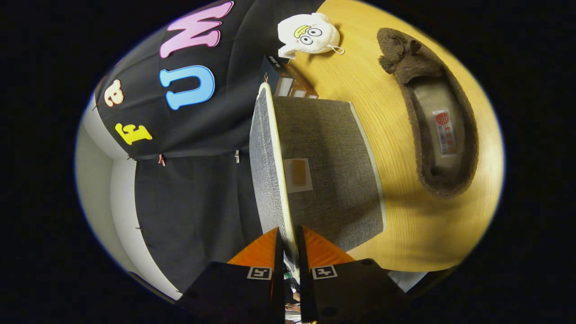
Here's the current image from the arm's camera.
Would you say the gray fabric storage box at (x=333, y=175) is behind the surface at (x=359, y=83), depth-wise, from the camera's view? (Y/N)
N
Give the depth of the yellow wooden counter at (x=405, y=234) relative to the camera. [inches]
approx. 6.5 inches
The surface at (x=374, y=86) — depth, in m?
approx. 0.186 meters
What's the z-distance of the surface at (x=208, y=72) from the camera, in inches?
approx. 18.5 inches
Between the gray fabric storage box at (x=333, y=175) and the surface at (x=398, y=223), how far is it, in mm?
approx. 160 millimeters
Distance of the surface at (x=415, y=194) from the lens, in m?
approx. 0.156 meters
